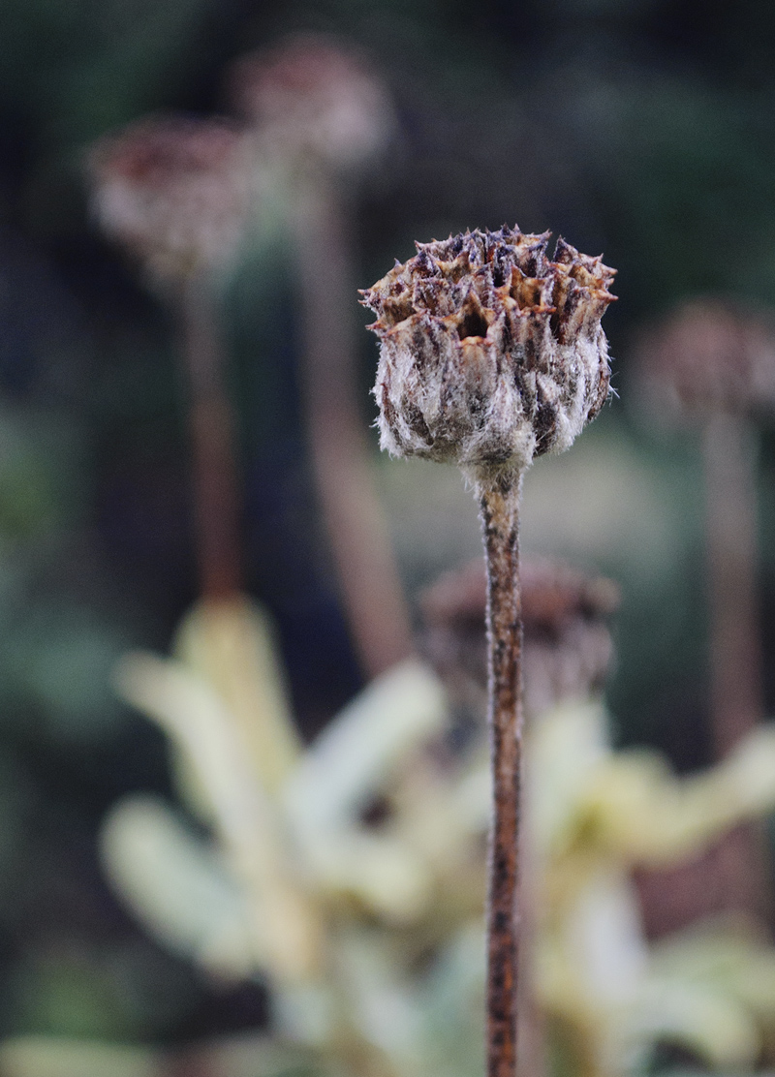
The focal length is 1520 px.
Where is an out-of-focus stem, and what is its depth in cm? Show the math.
Pixel: (344, 440)
Edges: (309, 185), (379, 672)
Size in the image = √((379 - 309)² + (672 - 185)²) = 492 px
True size ≈ 6.5 cm
Distance = focal length · true size / size in the image = 1520 · 6.5 / 492 = 20.1 cm
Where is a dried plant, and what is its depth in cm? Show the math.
Pixel: (183, 263)
Edges: (164, 118), (229, 594)
Size in the image = √((229 - 164)² + (594 - 118)²) = 480 px
True size ≈ 4.7 cm
Distance = focal length · true size / size in the image = 1520 · 4.7 / 480 = 14.9 cm
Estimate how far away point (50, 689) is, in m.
0.231
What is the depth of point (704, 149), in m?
0.245
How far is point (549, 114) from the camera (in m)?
0.255
